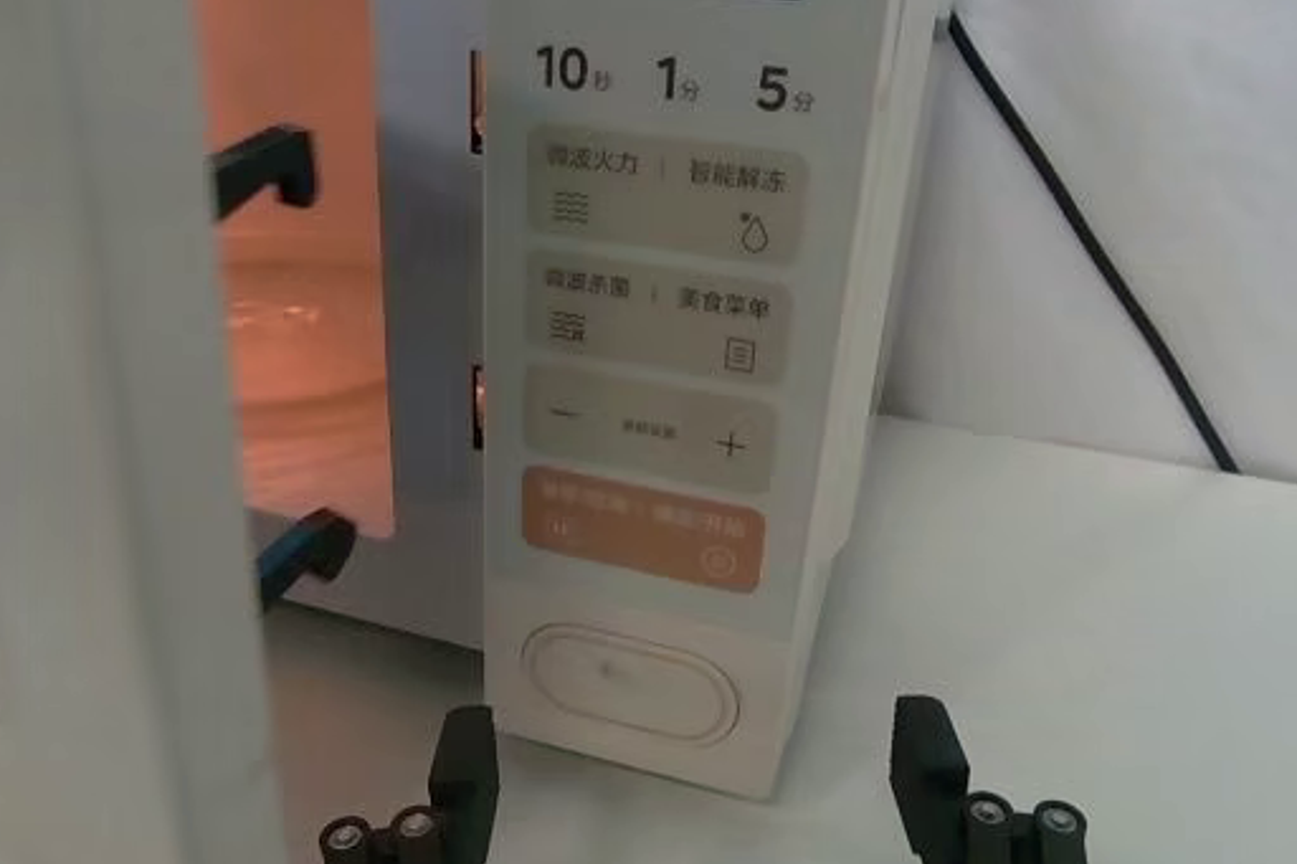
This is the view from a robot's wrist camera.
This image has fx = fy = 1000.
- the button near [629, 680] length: 5.6 cm
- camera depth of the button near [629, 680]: 25.1 cm
